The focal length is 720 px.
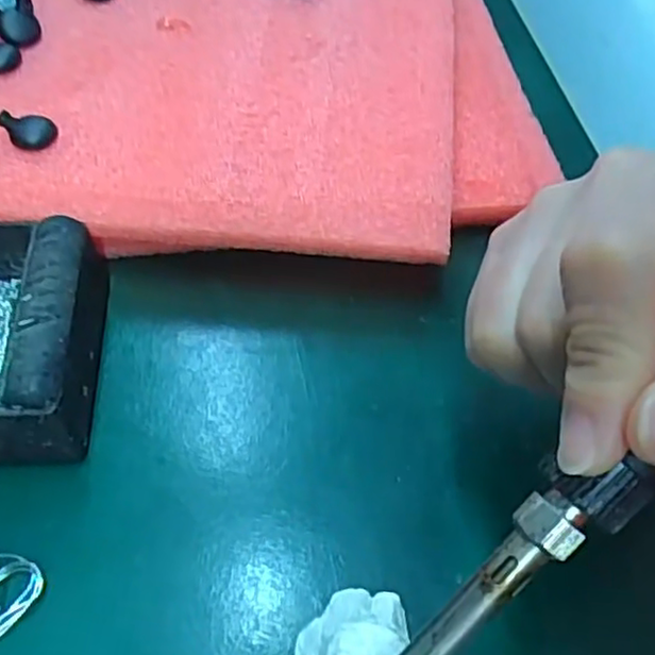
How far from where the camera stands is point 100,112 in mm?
261

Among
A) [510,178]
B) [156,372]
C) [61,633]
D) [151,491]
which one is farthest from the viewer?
[510,178]

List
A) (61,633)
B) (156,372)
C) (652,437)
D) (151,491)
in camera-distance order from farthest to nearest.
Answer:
(156,372)
(151,491)
(61,633)
(652,437)

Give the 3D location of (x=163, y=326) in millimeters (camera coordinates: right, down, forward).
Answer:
(-58, 0, 252)

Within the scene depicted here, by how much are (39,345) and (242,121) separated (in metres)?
0.112

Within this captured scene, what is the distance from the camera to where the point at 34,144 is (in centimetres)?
25.0

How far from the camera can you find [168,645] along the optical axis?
19.4cm

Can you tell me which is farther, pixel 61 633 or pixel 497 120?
pixel 497 120

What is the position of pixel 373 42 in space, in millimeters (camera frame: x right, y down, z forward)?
(18, -113, 287)

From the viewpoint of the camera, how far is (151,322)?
253mm

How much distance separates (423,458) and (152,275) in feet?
0.393

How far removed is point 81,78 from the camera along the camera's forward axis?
10.72 inches

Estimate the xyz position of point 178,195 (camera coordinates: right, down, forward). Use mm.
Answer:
(-50, -45, 243)

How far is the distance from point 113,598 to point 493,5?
317 mm

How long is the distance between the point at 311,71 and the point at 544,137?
10.1 centimetres

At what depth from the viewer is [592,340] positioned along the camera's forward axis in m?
0.129

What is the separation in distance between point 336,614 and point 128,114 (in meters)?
0.186

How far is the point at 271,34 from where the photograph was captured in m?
0.287

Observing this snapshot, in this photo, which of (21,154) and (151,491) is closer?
(151,491)

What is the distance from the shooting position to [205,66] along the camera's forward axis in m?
0.276

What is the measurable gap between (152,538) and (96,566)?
0.056ft

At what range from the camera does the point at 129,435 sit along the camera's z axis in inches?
9.04

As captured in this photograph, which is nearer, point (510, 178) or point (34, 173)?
point (34, 173)
